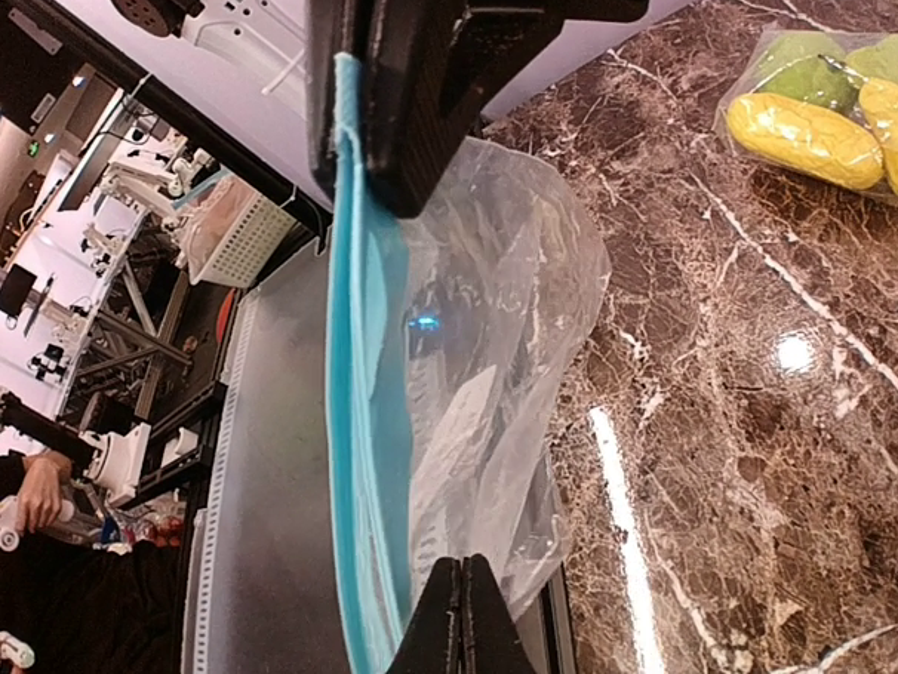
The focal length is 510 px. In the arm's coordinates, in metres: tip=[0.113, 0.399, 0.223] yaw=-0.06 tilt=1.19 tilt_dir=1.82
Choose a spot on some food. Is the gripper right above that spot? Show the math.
Food: pixel (805, 137)
Where the gripper would land: (694, 598)
Gap right in the image ≈ 0.155 m
Gap up in the image ≈ 0.233 m
Image right, in the arm's axes = (cos(yaw), sin(yaw)) = (cos(-0.06), sin(-0.06)) = (0.998, -0.060)
Image up, in the arm's axes = (-sin(yaw), cos(yaw)) = (0.060, 0.998)
Move = gap right × image right + gap up × image up = 0.155 × (0.998, -0.060) + 0.233 × (0.060, 0.998) = (0.169, 0.223) m
New position = tip + move = (0.113, 0.399) + (0.169, 0.223) = (0.282, 0.622) m
Distance to move = √(0.169² + 0.223²) = 0.280 m
Lined up (within 0.02 m)? 0.280 ≥ 0.02, so no
